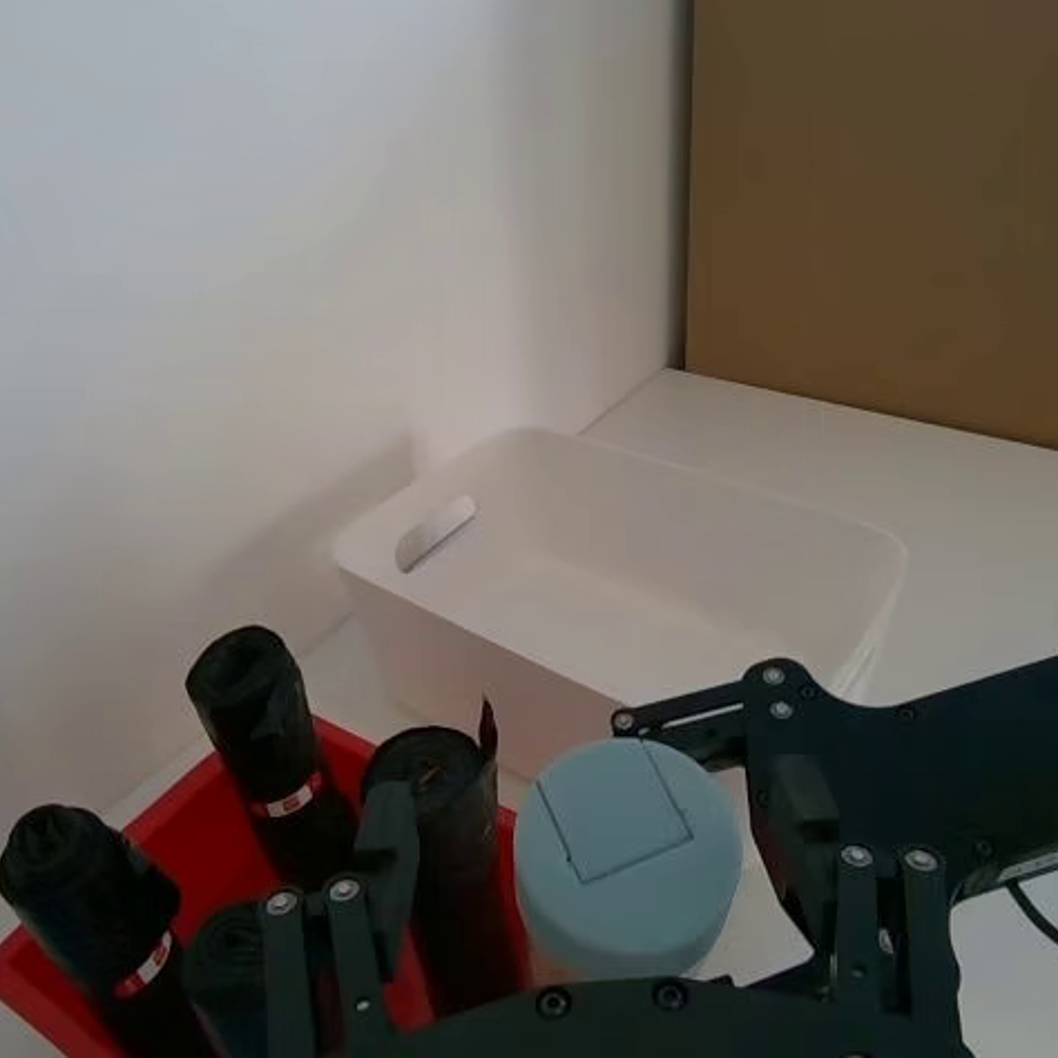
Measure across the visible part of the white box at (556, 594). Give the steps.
Physical span ≈ 29.7 cm
Endpoints: (370, 641), (853, 520)
Span in the image = √((853 − 370)² + (641 − 520)²) = 498 px
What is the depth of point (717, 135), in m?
0.840
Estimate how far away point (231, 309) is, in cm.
50.0
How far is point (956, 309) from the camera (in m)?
0.788
